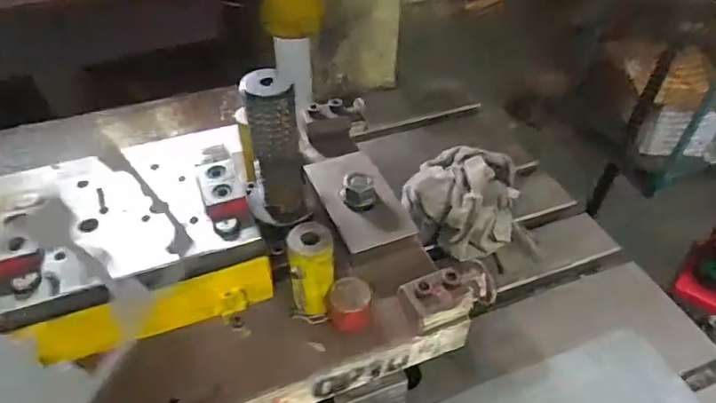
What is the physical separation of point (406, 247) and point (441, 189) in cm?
20.2

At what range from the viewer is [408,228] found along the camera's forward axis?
59.4cm

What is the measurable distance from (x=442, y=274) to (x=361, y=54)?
2.011 feet

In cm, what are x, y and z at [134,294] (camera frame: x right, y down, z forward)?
(-16.2, 6.7, 39.5)

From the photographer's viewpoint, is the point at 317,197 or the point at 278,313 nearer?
the point at 278,313

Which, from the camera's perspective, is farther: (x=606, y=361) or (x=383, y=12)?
(x=383, y=12)

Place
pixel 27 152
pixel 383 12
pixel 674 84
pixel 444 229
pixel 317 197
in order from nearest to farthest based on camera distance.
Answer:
pixel 317 197 → pixel 444 229 → pixel 383 12 → pixel 27 152 → pixel 674 84

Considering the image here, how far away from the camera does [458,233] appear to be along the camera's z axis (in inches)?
29.62

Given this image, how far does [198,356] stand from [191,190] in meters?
0.162

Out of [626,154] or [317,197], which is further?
[626,154]

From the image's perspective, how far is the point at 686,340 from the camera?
686 mm

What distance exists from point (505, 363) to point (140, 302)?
0.457 metres

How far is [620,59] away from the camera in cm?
241.8

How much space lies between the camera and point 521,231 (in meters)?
0.792

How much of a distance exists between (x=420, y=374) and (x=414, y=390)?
0.021m

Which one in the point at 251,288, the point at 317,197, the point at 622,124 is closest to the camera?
the point at 251,288

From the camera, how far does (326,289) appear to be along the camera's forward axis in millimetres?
510

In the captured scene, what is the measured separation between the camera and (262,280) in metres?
0.536

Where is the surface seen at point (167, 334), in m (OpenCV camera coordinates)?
(-0.180, 0.126, 0.515)

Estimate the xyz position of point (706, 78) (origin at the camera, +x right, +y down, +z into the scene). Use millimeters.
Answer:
(1292, -456, 2016)

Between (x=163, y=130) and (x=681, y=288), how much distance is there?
121.1 centimetres

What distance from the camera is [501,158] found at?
86.5 cm

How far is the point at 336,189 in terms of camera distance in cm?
64.4
